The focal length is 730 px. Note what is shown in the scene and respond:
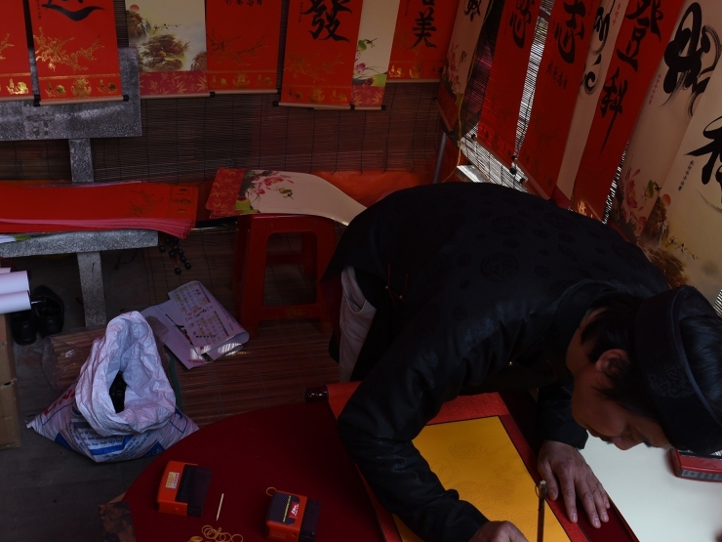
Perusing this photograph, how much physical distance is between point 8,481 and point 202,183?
7.02ft

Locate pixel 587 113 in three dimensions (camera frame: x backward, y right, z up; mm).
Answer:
(-2941, 895, 620)

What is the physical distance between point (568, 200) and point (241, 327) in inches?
76.4

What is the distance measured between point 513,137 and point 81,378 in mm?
2312

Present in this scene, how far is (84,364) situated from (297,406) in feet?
5.28

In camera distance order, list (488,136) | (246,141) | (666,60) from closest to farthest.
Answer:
(666,60) → (488,136) → (246,141)

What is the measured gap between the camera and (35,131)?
12.7ft

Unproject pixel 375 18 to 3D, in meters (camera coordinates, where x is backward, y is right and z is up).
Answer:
(-4.21, 0.08, 1.44)

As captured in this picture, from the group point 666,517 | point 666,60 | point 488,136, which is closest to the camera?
point 666,517

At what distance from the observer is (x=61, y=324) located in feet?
13.2

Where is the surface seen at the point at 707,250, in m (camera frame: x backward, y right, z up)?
(-2.29, 1.06, 0.06)

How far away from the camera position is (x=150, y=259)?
4.71 metres

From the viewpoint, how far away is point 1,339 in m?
3.07

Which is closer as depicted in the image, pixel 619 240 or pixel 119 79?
pixel 619 240

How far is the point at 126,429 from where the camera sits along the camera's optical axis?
3.15 metres

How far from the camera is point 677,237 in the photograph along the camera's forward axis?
95.7 inches

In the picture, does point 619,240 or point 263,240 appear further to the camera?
point 263,240

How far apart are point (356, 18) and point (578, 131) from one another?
1703 millimetres

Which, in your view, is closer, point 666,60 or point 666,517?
point 666,517

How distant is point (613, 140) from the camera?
2.76 meters

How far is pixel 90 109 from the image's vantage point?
3943 mm

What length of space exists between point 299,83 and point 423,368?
118 inches

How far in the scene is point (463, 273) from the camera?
184 cm
